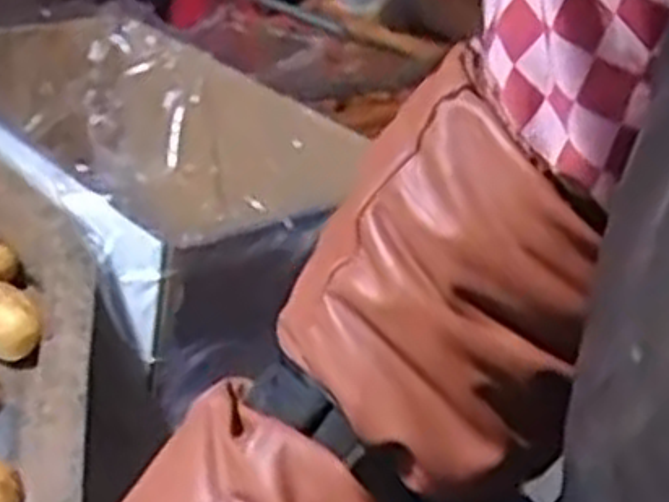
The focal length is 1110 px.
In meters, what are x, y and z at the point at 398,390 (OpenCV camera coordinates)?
(0.022, 0.050, 0.404)

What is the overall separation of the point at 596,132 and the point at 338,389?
13.5cm

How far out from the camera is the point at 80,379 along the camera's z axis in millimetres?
589

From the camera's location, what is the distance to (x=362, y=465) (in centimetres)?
41.3

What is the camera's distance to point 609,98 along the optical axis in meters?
0.344

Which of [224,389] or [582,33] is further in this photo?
[224,389]

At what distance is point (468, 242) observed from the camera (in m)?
0.392

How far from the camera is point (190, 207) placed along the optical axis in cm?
100.2

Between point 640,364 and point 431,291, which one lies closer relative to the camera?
point 640,364

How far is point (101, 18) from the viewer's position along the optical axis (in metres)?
1.090

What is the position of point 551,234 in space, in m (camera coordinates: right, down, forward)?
(0.072, -0.006, 0.383)

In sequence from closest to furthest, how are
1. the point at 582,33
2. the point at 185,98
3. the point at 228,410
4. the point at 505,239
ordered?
the point at 582,33, the point at 505,239, the point at 228,410, the point at 185,98

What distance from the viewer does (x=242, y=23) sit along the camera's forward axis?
1535 mm

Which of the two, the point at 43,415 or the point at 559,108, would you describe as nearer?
the point at 559,108

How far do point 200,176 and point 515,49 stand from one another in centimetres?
66.5

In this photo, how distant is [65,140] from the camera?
1.094m

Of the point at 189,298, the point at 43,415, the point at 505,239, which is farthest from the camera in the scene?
the point at 189,298

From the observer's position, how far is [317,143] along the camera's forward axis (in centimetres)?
95.5

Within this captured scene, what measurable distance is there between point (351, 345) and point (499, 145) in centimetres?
8.9

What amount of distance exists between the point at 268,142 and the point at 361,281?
2.155 feet

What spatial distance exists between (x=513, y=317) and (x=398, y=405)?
0.167 ft

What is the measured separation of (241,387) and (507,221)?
13.7 centimetres

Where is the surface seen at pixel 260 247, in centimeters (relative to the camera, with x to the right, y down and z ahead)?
(-4.8, -0.2, 72.0)
